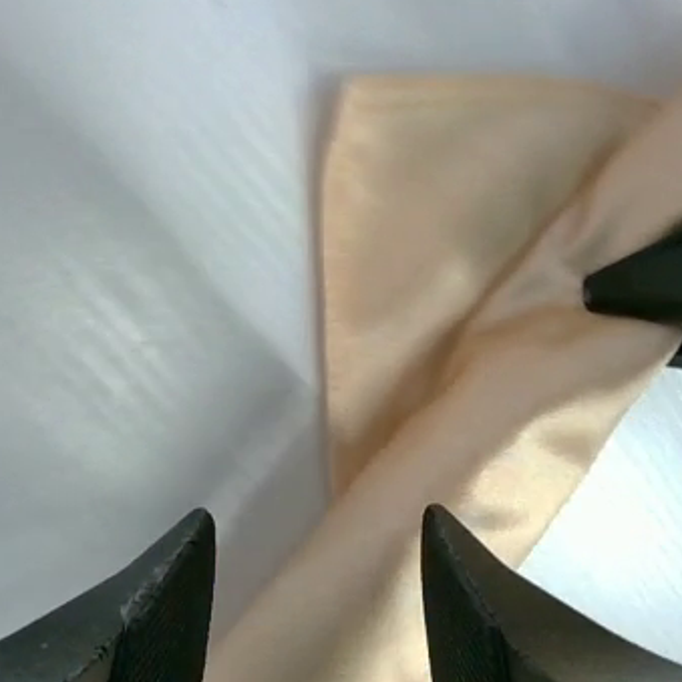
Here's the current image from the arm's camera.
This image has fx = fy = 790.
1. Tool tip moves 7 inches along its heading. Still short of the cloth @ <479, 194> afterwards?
no
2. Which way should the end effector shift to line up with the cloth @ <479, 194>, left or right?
right
